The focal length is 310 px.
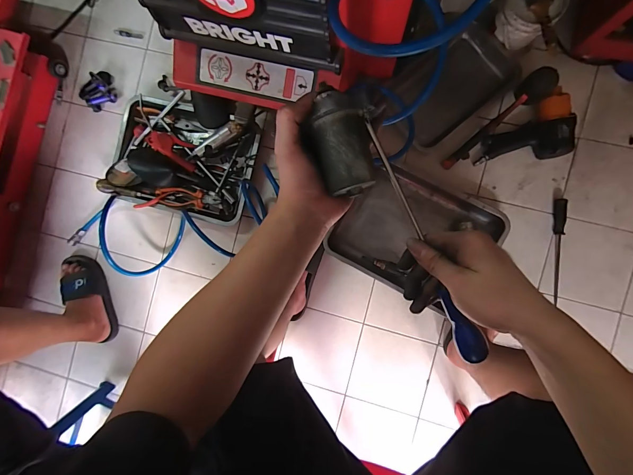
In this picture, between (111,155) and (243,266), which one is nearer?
(243,266)

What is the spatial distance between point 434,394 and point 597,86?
89.7 centimetres

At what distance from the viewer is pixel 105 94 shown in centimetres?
88.2

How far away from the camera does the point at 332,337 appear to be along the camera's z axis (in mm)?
843

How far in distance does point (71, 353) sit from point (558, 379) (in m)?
1.184

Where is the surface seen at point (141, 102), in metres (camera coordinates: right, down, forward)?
(-0.466, -0.360, 0.818)

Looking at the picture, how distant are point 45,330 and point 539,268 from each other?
1.162 metres

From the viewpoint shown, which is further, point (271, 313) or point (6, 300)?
point (6, 300)

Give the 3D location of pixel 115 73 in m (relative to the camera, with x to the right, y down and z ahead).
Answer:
(-0.611, -0.497, 0.931)

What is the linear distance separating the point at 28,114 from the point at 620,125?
159.9 cm

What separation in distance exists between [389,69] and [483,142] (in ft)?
0.997

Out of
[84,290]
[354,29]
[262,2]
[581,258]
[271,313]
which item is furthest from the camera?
[84,290]

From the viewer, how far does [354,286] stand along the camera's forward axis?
0.831 m

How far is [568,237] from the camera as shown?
0.772 m

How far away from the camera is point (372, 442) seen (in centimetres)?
84.2

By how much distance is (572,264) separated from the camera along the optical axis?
0.775 m

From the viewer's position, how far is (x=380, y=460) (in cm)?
83.2

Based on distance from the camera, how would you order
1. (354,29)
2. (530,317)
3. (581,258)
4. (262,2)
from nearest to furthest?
(530,317) → (262,2) → (354,29) → (581,258)

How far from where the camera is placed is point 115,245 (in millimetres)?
906

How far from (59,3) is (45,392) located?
1183 millimetres

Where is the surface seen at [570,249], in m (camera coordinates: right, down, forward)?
(0.642, 0.031, 0.774)

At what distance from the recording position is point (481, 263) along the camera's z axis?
0.263 m

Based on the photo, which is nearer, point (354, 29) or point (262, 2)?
point (262, 2)
